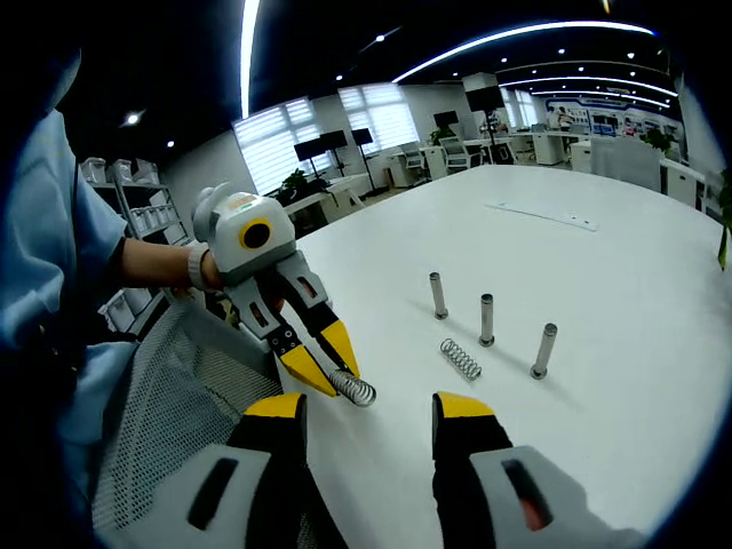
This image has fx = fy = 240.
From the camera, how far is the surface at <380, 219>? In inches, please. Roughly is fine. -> approx. 28 in
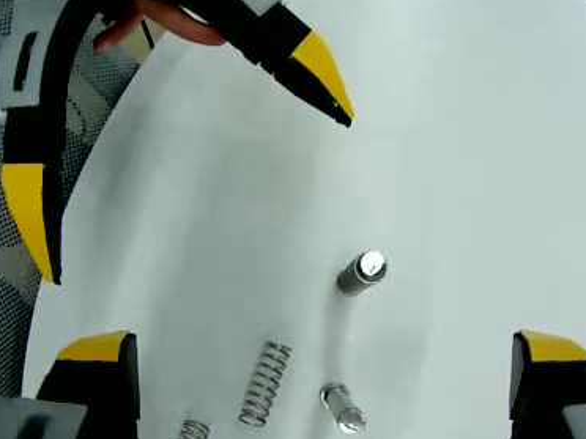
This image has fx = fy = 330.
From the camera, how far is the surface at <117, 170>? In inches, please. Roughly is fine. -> approx. 9 in
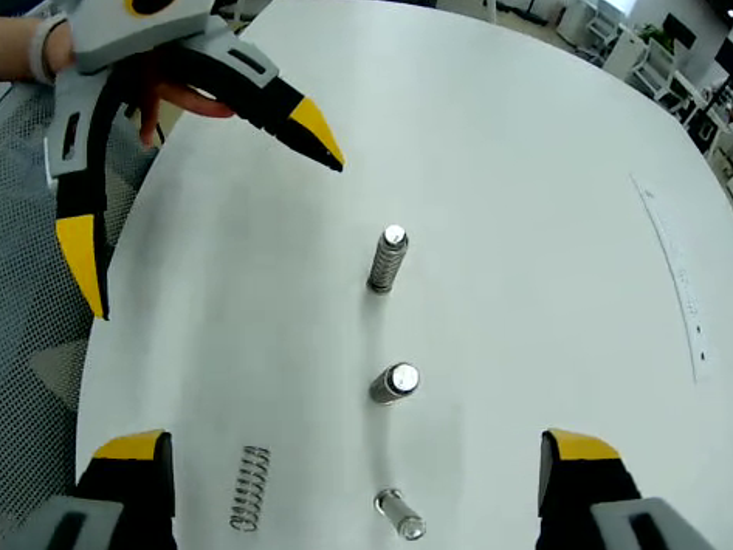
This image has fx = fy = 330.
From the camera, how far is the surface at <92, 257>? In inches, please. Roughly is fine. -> approx. 4 in
